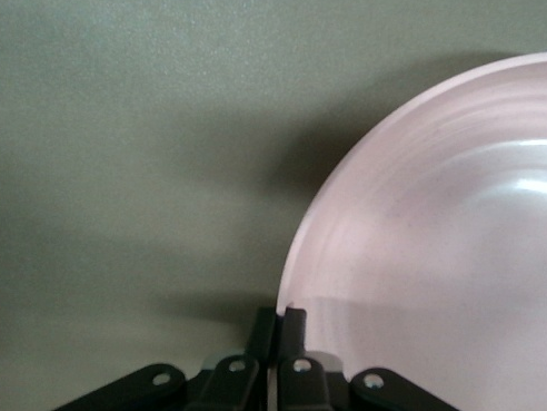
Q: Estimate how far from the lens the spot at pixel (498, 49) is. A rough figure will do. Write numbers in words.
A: six inches
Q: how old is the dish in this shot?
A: Can't tell from the photo.
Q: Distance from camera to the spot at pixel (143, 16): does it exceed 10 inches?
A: no
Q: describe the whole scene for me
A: A glossy pale pink round dish fills the right side and is cut off by the frame edge. A black two-jaw gripper with visible screws comes in from the bottom, with its tips at the dish's rim. The rest is a plain grey-green surface with soft shadows.
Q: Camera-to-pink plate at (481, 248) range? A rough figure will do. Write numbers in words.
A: seven inches
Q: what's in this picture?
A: A black gripper at the rim of a shiny pale pink round dish, on a plain grey-green surface.
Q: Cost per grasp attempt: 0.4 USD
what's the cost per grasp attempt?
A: 0.4 USD
